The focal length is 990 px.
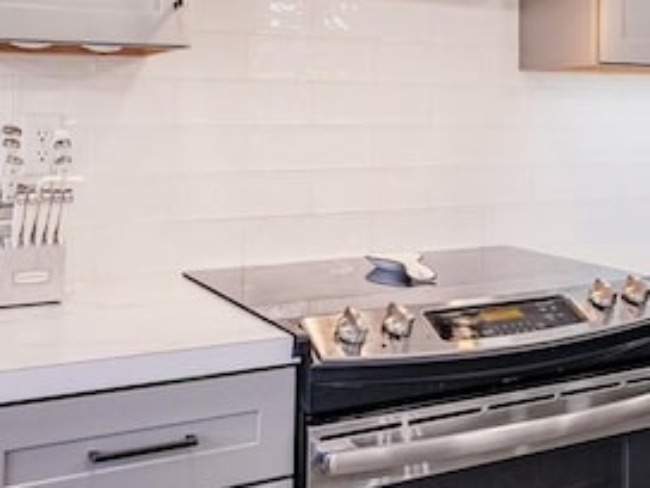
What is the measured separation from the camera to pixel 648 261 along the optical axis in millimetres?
2227

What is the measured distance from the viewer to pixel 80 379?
4.72 feet

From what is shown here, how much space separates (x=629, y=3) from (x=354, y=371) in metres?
1.22

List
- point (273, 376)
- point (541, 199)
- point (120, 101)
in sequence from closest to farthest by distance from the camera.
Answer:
point (273, 376), point (120, 101), point (541, 199)

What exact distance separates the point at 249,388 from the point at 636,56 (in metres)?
1.29

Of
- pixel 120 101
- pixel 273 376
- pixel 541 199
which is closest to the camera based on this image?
pixel 273 376

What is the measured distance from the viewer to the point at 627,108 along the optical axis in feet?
8.65

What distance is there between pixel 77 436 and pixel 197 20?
41.8 inches

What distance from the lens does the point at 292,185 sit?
2305 mm

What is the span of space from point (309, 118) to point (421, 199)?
1.14 feet

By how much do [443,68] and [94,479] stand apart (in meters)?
1.38

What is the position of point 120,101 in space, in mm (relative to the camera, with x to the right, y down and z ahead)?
(-418, -297, 2151)

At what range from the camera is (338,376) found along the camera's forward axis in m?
1.55

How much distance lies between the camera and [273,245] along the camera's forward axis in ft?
7.54

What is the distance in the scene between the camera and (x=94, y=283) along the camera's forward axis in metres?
2.08

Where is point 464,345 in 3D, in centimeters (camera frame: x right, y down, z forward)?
(23, 17, 161)

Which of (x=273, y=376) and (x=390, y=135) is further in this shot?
(x=390, y=135)

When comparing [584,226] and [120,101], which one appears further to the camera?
[584,226]

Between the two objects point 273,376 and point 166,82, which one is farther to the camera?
point 166,82

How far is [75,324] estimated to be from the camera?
169 cm

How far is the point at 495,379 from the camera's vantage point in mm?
1657

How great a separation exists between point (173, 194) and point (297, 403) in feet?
2.55

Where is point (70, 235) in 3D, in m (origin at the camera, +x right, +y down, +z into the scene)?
(-0.51, -0.02, 2.13)
